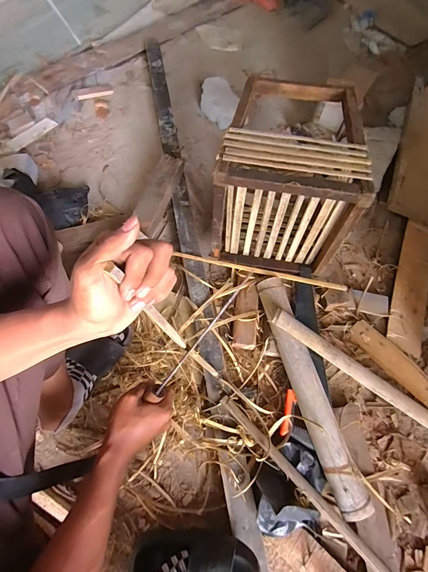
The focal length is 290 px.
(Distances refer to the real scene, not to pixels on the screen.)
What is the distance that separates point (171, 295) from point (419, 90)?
46.16 inches

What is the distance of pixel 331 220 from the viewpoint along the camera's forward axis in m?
0.617

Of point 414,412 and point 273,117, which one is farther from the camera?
point 273,117

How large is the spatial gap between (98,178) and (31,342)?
2.767 ft

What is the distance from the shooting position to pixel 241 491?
0.565 meters

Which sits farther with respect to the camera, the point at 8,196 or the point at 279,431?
the point at 279,431

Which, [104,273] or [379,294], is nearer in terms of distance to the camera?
[104,273]

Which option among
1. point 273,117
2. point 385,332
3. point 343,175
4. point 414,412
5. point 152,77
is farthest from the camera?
point 273,117

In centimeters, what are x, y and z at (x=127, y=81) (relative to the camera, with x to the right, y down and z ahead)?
(-35.0, -83.0, 116.8)

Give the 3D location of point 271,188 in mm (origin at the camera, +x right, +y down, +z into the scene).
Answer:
(108, -182, 535)

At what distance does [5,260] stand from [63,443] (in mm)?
498

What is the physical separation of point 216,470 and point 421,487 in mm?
441

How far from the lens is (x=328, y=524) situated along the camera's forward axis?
1.924 ft

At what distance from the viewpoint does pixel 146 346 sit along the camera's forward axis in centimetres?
69.7

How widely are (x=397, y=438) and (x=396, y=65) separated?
144.0 cm

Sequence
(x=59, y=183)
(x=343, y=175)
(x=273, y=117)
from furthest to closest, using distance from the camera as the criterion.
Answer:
(x=273, y=117), (x=59, y=183), (x=343, y=175)

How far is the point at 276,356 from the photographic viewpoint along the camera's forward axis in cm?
72.0

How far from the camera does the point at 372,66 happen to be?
4.066 feet

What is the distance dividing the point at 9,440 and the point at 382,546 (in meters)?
0.697

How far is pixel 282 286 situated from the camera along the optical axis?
0.730 meters

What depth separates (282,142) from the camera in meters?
0.571

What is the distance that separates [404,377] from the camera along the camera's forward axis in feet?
2.318

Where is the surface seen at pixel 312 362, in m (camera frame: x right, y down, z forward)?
(0.227, 0.176, 0.663)
